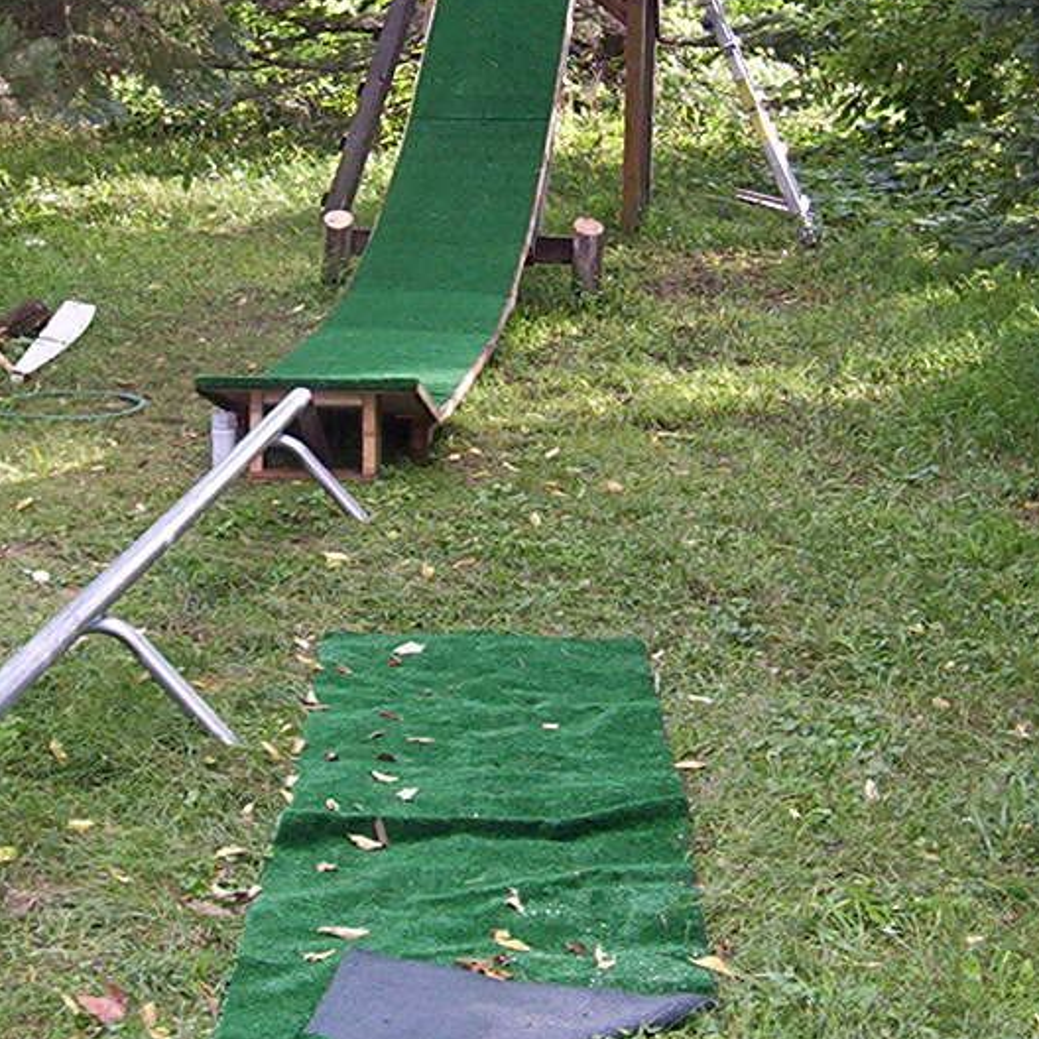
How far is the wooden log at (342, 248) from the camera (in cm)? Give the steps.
Edges: (339, 208), (338, 286)
True size ≈ 31.0 cm
Size in the image = √((339 − 338)² + (286 − 208)²) = 78 px
Focal length ≈ 2630 px
Depth = focal length × true size ÷ size in the image = 2630 × 31.0 ÷ 78 = 1045.3 cm
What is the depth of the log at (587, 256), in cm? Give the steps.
Edges: (588, 217), (586, 294)
True size ≈ 30.7 cm
Size in the image = √((588 − 586)² + (294 − 217)²) = 77 px
Depth = focal length × true size ÷ size in the image = 2630 × 30.7 ÷ 77 = 1048.6 cm
